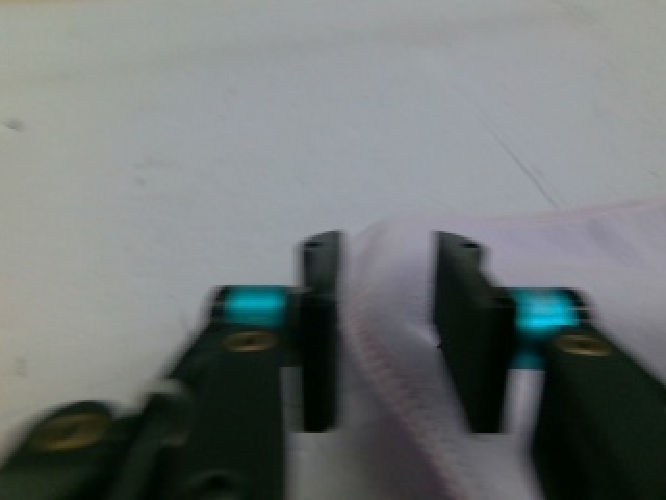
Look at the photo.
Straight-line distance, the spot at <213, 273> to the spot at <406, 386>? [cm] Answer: 7.1 centimetres
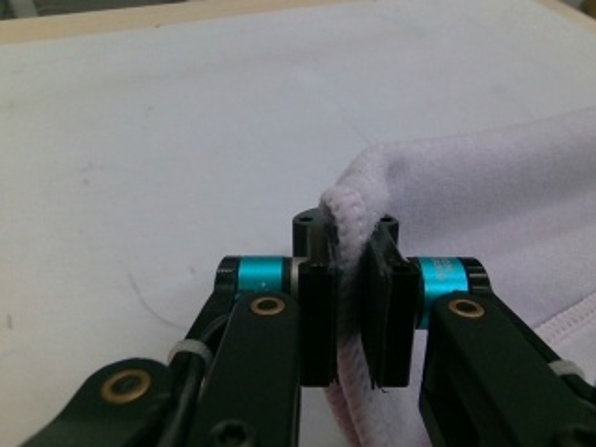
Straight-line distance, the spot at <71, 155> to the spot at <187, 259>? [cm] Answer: 8.6 centimetres
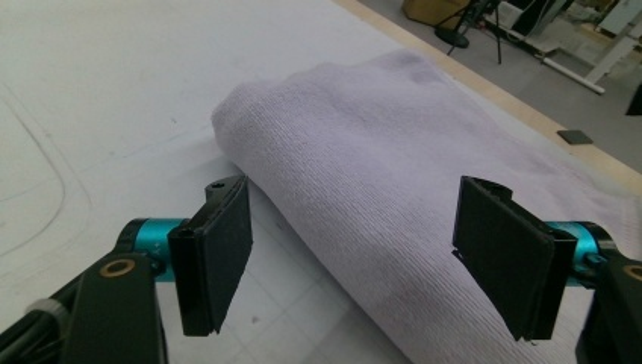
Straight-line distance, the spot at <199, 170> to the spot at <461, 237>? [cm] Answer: 12.7 centimetres
